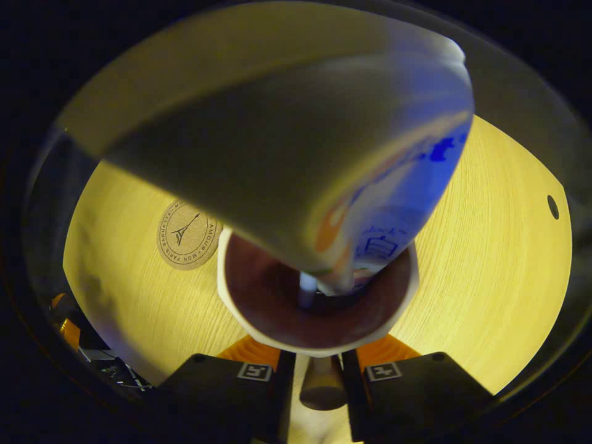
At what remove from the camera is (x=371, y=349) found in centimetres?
7.4

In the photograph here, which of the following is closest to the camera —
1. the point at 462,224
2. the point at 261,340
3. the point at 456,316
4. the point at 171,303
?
the point at 261,340

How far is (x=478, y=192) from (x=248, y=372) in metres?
0.269

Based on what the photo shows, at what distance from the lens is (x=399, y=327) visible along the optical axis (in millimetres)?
129

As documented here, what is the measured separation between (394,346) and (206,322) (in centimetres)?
16.9

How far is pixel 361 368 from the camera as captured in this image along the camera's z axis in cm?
5.9

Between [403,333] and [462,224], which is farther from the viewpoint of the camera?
[462,224]

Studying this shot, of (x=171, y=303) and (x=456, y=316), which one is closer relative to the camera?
(x=456, y=316)

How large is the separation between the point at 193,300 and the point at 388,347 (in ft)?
0.588

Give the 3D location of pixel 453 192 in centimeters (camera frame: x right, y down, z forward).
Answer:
(16.3, -3.7, 15.8)

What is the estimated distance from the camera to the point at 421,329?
12.3 cm

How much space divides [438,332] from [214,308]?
0.696 ft

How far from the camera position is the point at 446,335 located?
4.50 inches

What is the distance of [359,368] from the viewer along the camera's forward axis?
0.192 feet

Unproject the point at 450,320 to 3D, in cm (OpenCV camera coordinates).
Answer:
(13.9, 10.4, 11.9)

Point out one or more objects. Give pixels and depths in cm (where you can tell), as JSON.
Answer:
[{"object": "cup", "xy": [242, 308]}, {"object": "coaster", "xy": [188, 234], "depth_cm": 19.3}, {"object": "toothpaste tube", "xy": [303, 155]}, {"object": "toothbrush", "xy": [308, 287]}]

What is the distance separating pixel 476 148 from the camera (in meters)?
0.170

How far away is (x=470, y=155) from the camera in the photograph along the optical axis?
0.168m
